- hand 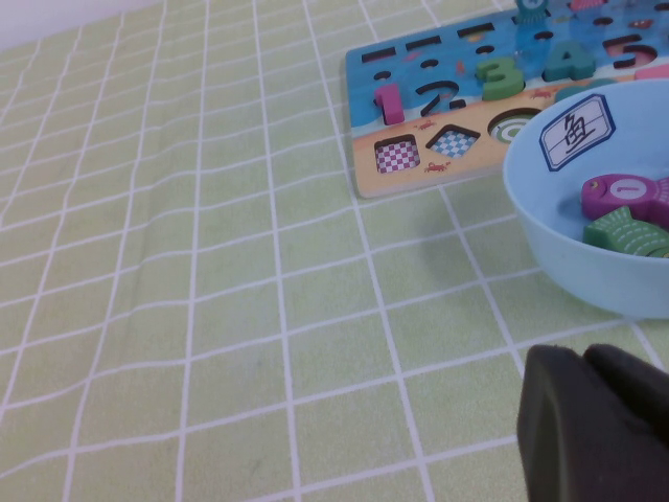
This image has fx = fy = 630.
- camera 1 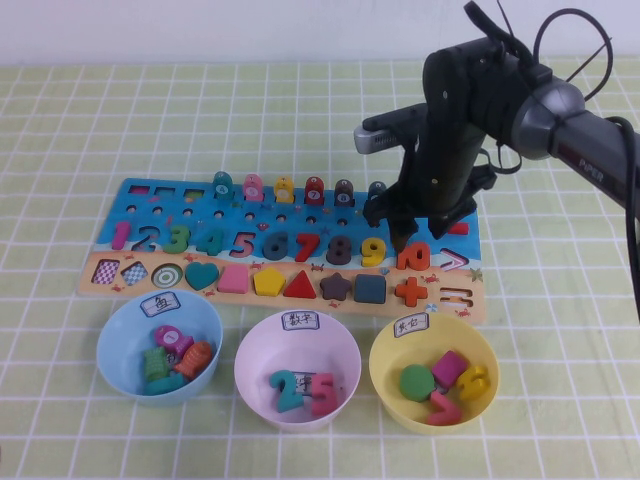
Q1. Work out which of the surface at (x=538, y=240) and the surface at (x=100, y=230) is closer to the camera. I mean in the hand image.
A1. The surface at (x=538, y=240).

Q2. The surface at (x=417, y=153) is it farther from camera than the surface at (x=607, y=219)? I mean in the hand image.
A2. Yes.

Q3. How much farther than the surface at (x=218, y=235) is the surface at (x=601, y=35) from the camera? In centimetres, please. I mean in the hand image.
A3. 8.5cm.

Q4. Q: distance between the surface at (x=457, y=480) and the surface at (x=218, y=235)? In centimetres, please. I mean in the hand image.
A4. 22.5cm.

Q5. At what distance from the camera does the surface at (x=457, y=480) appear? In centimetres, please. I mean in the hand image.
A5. 26.1cm.

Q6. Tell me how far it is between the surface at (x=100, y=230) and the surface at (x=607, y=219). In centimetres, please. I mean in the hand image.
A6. 32.7cm.

